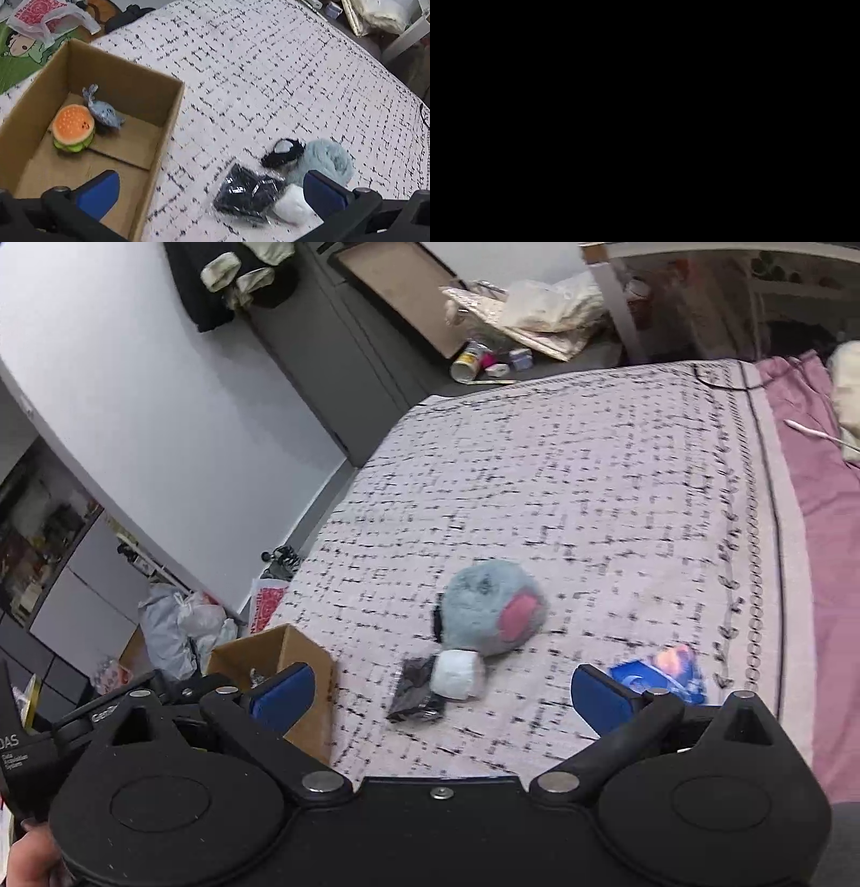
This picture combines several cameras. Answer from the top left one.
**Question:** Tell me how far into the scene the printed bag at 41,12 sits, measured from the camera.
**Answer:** 92 centimetres

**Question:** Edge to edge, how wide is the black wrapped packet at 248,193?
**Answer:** 7 centimetres

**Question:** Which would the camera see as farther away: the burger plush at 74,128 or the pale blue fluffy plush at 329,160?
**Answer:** The pale blue fluffy plush

